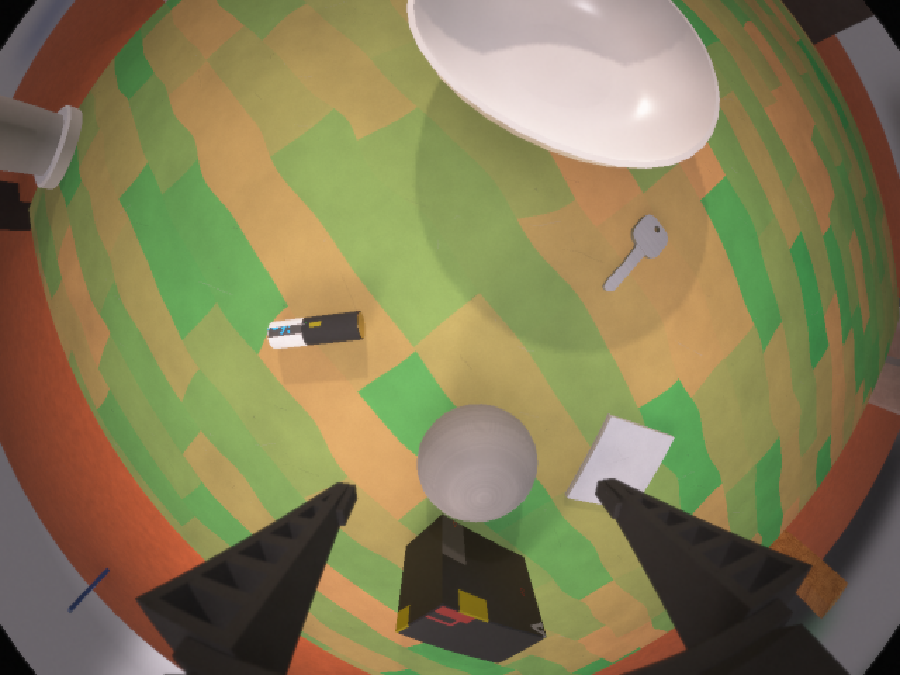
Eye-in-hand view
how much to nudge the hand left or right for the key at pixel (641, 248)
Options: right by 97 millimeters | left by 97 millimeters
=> right by 97 millimeters
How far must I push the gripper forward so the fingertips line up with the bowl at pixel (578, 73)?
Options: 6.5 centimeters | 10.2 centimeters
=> 6.5 centimeters
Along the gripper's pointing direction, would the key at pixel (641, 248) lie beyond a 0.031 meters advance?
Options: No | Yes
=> Yes
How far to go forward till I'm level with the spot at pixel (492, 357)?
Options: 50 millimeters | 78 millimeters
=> 78 millimeters
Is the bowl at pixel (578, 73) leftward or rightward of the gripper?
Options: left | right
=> right
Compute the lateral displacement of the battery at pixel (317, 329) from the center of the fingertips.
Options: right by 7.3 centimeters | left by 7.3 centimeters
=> left by 7.3 centimeters
